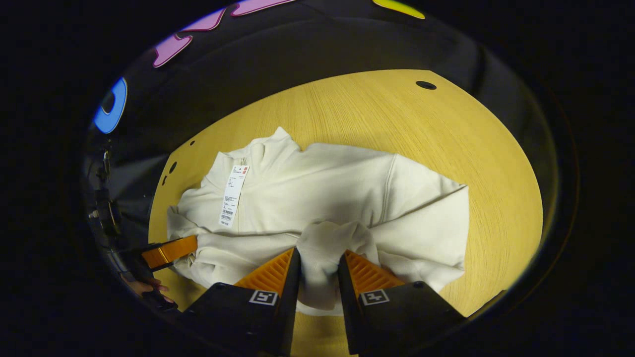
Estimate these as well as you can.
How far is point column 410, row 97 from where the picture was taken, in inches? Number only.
9.8
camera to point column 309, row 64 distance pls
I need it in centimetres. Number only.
29.0
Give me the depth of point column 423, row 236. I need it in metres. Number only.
0.123
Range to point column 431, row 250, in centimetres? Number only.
11.2
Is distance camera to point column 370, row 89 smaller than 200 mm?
no
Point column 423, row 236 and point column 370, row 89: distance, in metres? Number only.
0.345
